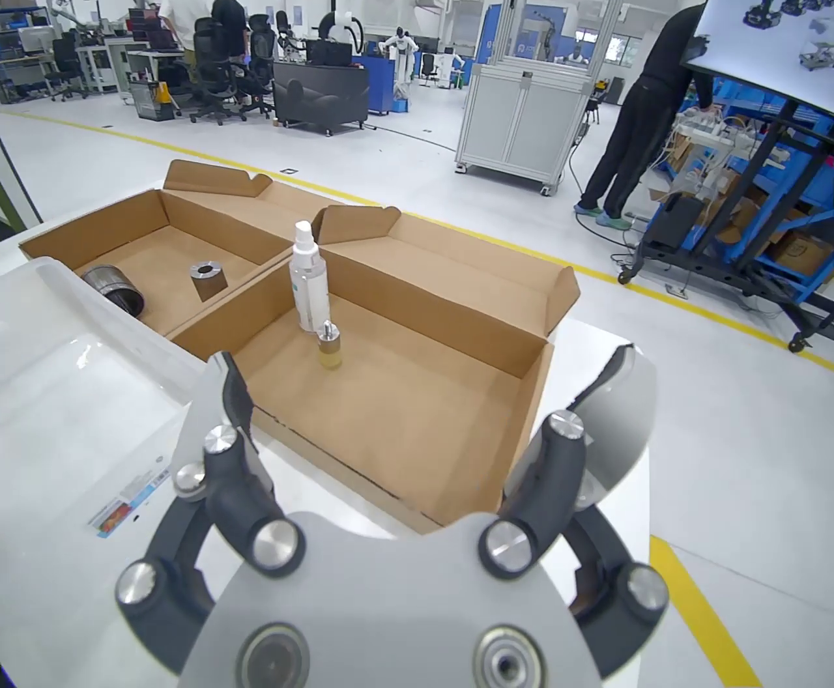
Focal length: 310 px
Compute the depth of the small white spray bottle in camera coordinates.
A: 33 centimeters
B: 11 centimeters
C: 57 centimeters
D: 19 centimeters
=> A
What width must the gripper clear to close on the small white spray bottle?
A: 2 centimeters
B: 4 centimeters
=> B
